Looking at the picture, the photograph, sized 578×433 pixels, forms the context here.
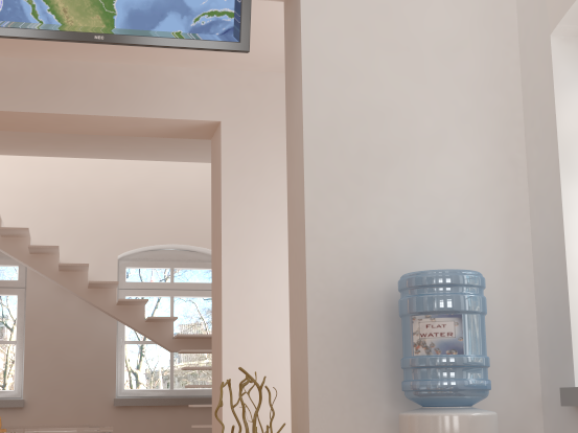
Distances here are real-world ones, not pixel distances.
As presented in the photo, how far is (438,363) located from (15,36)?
2307mm

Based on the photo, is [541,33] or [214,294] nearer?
[541,33]

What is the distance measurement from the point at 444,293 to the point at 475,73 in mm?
1276

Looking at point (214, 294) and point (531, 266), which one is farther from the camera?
point (214, 294)

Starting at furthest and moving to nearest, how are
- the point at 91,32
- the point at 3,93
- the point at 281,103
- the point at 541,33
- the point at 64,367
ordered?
the point at 64,367 > the point at 281,103 > the point at 3,93 > the point at 541,33 > the point at 91,32

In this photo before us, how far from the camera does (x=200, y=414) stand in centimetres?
1027

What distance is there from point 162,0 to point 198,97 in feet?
8.67

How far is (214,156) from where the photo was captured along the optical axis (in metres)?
7.10

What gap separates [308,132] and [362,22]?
0.63 m

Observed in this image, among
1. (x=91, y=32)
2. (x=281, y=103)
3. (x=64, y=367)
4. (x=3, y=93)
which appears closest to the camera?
(x=91, y=32)

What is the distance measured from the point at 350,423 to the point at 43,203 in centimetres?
699

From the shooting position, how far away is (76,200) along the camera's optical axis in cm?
1042

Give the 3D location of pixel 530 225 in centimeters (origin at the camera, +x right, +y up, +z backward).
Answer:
(116, -4, -452)

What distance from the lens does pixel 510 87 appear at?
4.64 m

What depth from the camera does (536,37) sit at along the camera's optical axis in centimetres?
452

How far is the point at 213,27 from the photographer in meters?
4.26

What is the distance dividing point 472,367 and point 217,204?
3.37 meters

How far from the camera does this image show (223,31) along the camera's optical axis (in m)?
4.27

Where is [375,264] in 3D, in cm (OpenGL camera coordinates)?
(40, -22, -430)

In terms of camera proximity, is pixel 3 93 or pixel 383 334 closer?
pixel 383 334

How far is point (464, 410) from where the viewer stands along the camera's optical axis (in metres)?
3.82

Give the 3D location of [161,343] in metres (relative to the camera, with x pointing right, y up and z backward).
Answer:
(-1.34, -1.33, -9.66)

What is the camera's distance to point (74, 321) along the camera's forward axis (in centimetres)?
1015
